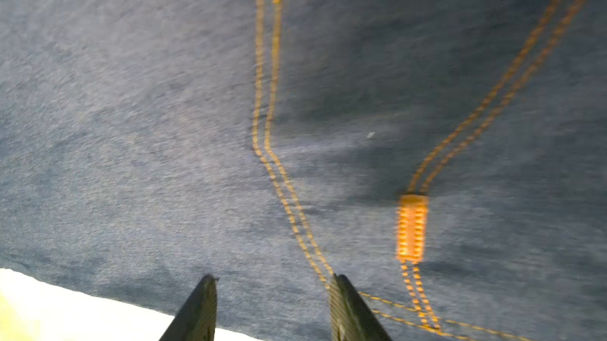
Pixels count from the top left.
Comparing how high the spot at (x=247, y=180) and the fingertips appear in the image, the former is higher.
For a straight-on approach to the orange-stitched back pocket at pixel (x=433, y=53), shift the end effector 6.1 centimetres to the right and 7.1 centimetres up.
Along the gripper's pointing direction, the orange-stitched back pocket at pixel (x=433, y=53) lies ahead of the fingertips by 3.7 centimetres.
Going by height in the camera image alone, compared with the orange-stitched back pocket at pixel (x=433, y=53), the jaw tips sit lower.
